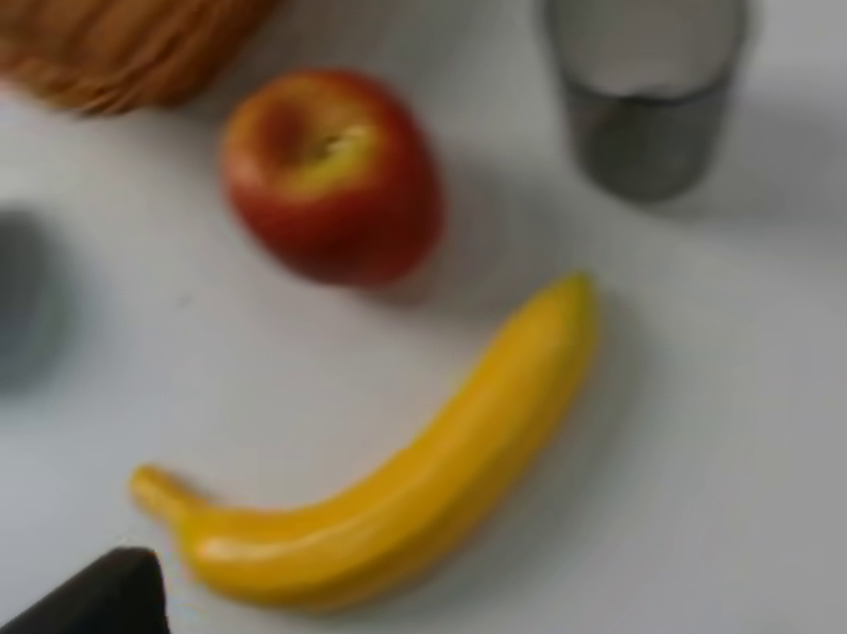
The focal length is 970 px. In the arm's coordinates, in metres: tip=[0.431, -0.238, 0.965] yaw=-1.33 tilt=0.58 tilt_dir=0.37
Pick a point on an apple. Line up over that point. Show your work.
Apple: pixel (330, 172)
Spot straight below the gripper: (578, 528)
Gap right in the image ≈ -0.082 m
Gap up in the image ≈ 0.121 m
Image right, in the arm's axes = (cos(yaw), sin(yaw)) = (cos(-1.33), sin(-1.33)) = (0.238, -0.971)
Image up, in the arm's axes = (-sin(yaw), cos(yaw)) = (0.971, 0.238)
Move = gap right × image right + gap up × image up = -0.082 × (0.238, -0.971) + 0.121 × (0.971, 0.238) = (0.098, 0.108) m
Goal = tip + move = (0.431, -0.238) + (0.098, 0.108) = (0.529, -0.130) m
Length of the move = √(0.098² + 0.108²) = 0.146 m
Lined up to begin with (within 0.02 m)? 0.146 ≥ 0.02, so no
